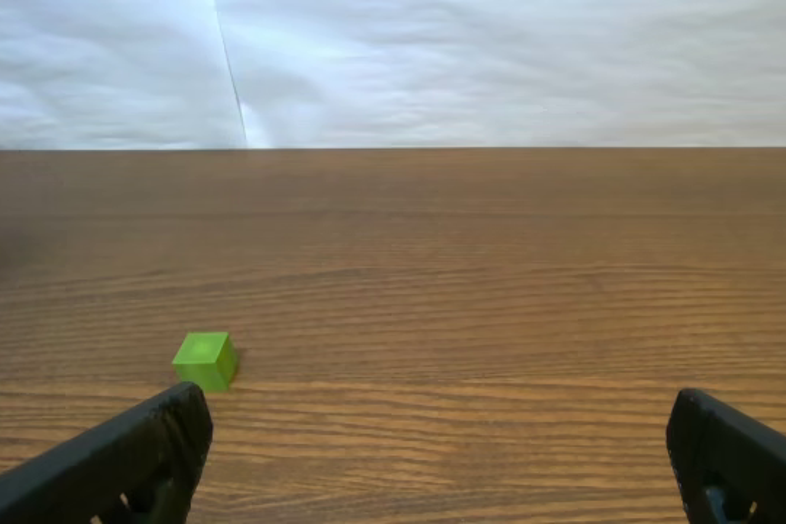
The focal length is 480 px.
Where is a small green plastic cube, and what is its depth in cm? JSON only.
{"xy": [207, 355], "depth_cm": 29.0}
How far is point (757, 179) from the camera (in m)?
0.538
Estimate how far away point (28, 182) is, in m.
0.539
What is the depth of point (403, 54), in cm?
55.3
